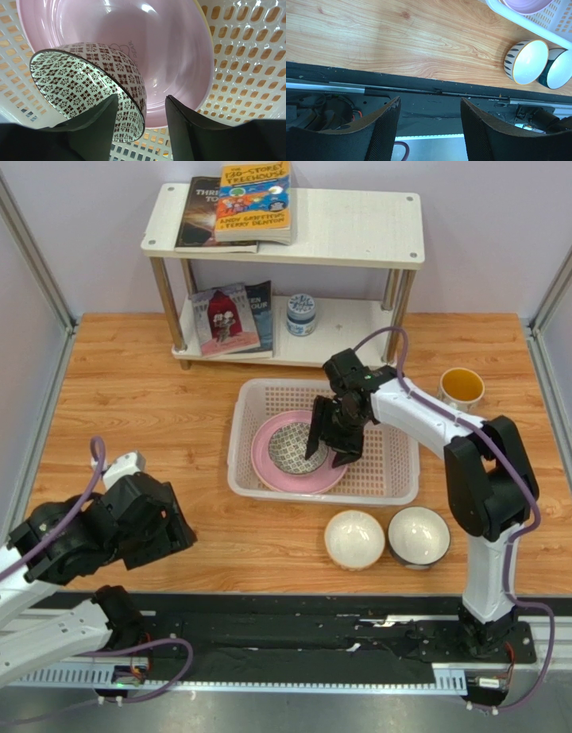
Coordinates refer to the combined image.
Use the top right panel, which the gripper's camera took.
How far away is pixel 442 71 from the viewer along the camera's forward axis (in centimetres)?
33.3

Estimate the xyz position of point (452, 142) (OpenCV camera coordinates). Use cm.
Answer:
(6.4, 17.7, 42.3)

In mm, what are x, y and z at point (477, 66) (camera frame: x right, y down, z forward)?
(117, -38, 361)

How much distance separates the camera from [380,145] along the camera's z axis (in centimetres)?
9.0

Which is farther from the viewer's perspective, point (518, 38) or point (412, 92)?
point (518, 38)

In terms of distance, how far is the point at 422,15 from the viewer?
27.4 centimetres

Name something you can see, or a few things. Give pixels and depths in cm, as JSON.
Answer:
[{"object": "black base rail", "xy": [427, 89], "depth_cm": 35.3}]

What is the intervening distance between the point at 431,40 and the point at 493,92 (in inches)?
10.40

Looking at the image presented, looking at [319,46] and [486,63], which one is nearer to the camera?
[319,46]

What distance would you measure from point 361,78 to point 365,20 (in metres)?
0.111

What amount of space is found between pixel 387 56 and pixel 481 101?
27.9 centimetres

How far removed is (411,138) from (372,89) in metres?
0.162

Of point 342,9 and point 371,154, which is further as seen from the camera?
point 342,9

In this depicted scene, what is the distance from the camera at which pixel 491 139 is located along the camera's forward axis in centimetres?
7.2

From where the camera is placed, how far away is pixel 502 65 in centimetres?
38.7

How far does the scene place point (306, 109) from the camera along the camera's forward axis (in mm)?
256

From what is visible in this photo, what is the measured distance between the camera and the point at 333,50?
245mm

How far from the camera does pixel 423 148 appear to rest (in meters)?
0.394
